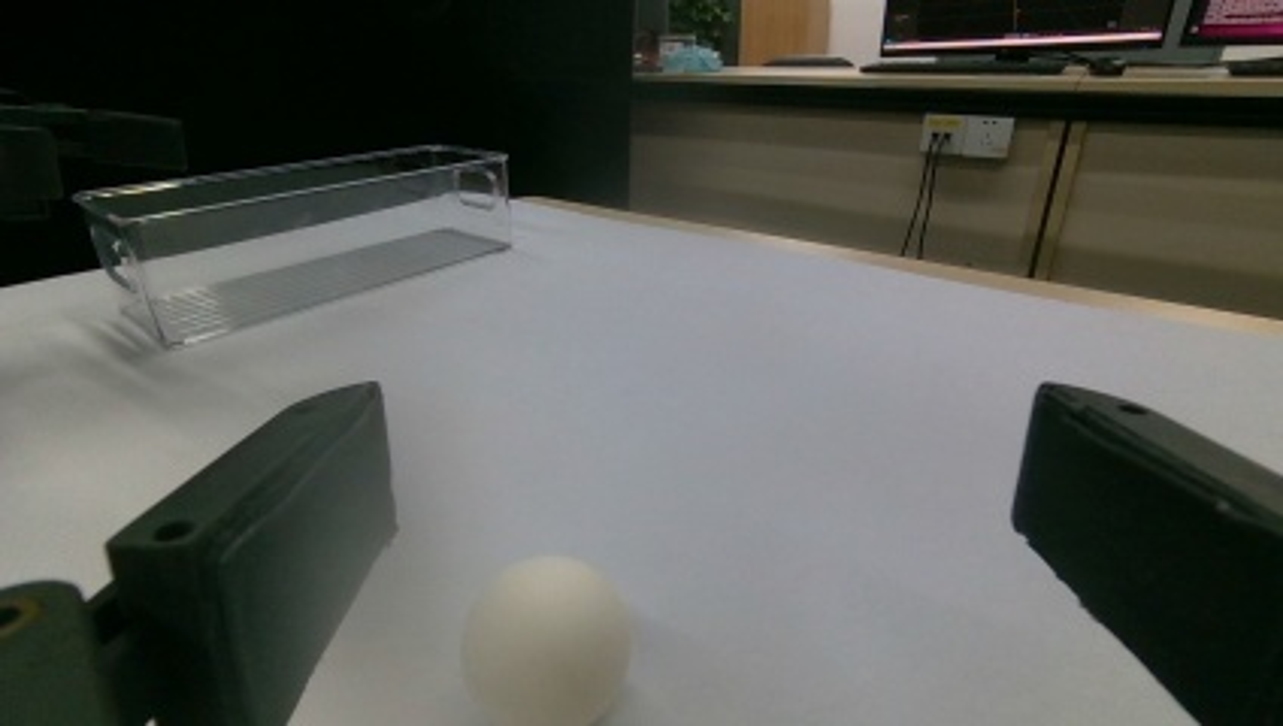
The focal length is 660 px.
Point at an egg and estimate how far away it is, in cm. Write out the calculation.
Pixel: (546, 636)
Endpoints: (464, 641), (630, 641)
Apparent span = 630 - 464 = 166 px
Actual span ~ 3.8 cm
Depth = focal length * actual span / apparent span = 660 * 3.8 / 166 = 15.1 cm
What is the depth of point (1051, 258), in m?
1.369
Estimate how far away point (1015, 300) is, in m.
0.400
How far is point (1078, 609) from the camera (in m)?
0.187
